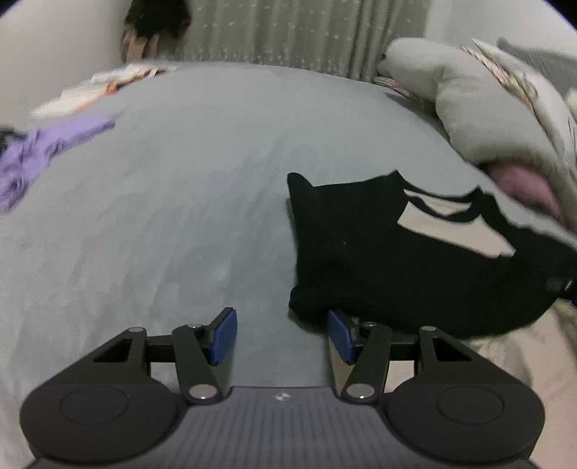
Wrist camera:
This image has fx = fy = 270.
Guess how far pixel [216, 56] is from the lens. 180.9 cm
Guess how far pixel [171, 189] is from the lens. 25.8 cm
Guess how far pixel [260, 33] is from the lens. 164.8 cm
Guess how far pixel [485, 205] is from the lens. 29.5 cm
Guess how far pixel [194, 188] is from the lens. 26.3 cm
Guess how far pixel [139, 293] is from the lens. 17.0 cm
